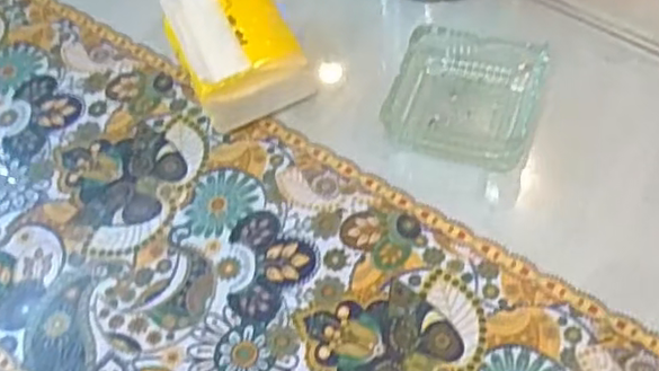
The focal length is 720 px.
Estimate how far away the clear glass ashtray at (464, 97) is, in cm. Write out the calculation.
Opposite edges: (394, 80), (539, 115)
Physical size ≈ 11.4 cm
Apparent size = √((539 − 394)² + (115 − 80)²) = 149 px
Distance from the camera = focal length × physical size / apparent size = 720 × 11.4 / 149 = 55.1 cm
